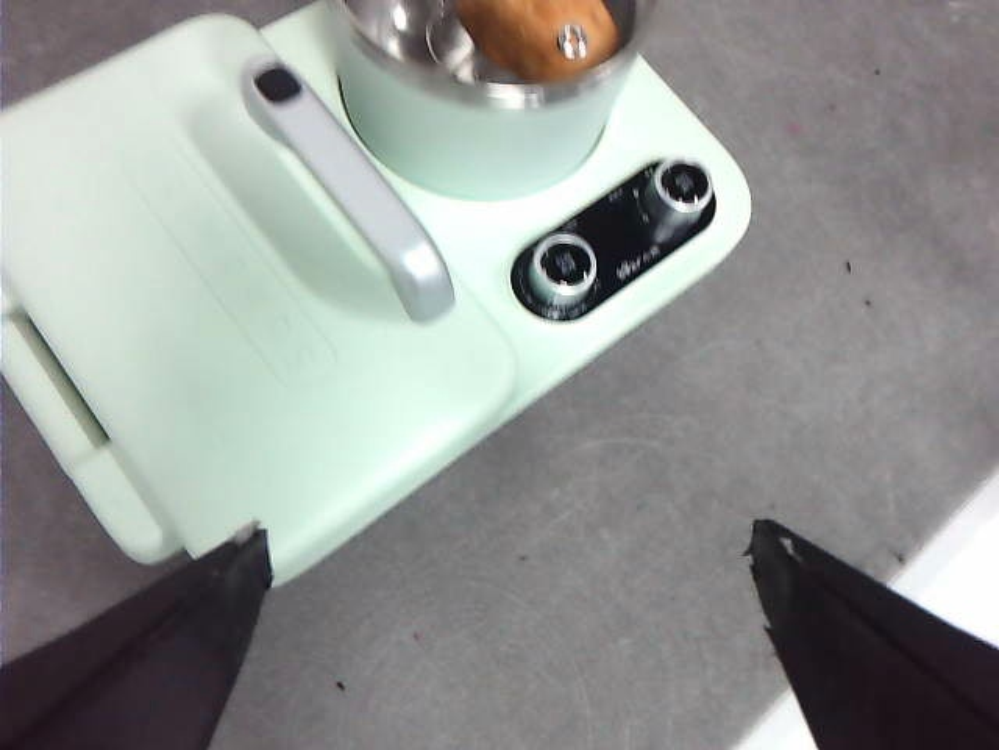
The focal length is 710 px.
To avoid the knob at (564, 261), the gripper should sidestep left.
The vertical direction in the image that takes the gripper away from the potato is down.
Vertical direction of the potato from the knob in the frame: up
